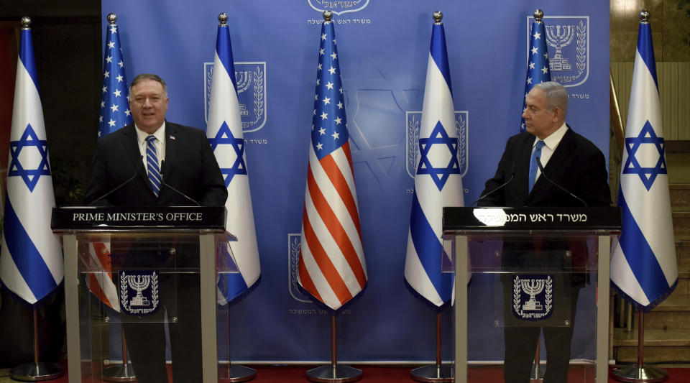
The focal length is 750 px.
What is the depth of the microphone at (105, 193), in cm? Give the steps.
Opposite edges: (98, 160), (89, 205)
Actual size parallel to the image plane ≈ 18.8 cm
Size in pixels = √((98 - 89)² + (205 - 160)²) = 46 px
Distance from the camera = focal length × actual size / size in pixels = 750 × 18.8 / 46 = 306.5 cm
